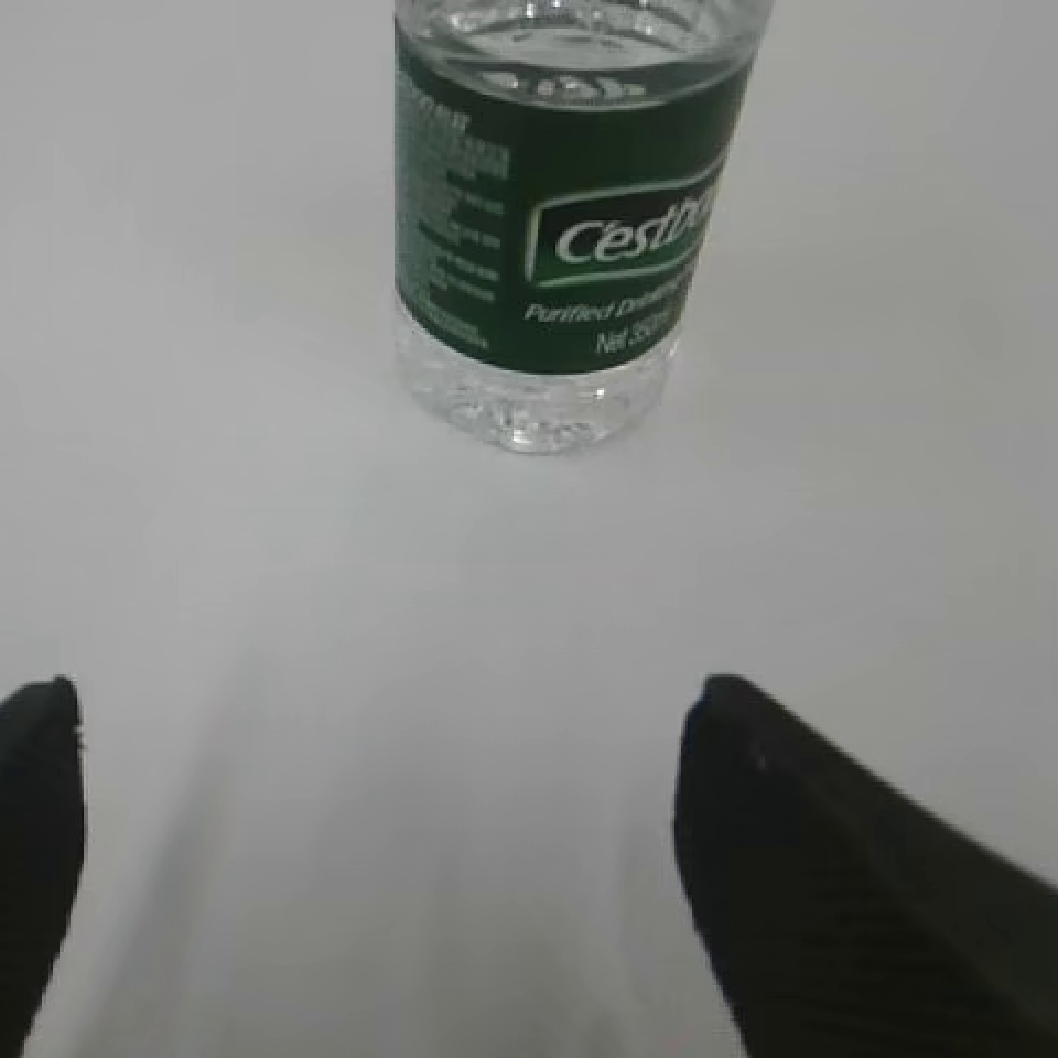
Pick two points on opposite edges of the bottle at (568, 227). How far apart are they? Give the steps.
True size ≈ 5.5 cm
Opposite edges: (395, 227), (708, 227)
Apparent size = 708 − 395 = 313 px
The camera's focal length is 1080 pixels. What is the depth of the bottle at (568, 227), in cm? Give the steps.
Depth = focal length × true size ÷ apparent size = 1080 × 5.5 ÷ 313 = 19.0 cm
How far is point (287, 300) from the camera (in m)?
0.253
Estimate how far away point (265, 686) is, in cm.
18.9
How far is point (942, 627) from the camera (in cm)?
19.2
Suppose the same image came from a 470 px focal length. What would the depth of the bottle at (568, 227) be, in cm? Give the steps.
Depth = focal length × true size ÷ apparent size = 470 × 5.5 ÷ 313 = 8.3 cm
